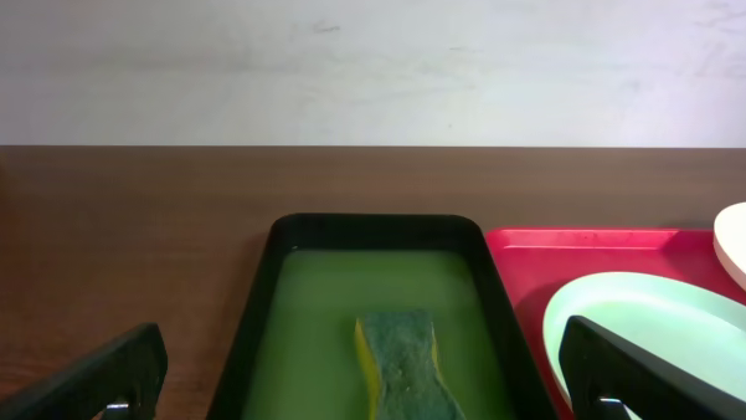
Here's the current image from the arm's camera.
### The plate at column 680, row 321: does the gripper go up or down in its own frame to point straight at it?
down

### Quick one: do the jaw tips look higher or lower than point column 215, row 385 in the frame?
higher

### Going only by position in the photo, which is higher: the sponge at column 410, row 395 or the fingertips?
the fingertips

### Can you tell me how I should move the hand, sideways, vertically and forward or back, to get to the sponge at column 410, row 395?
right by 0.025 metres, down by 0.133 metres and forward by 0.089 metres

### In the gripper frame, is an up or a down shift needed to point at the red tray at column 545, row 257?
down

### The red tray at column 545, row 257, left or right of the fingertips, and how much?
right by 0.171 metres

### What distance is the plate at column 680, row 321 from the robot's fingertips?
approximately 0.336 metres

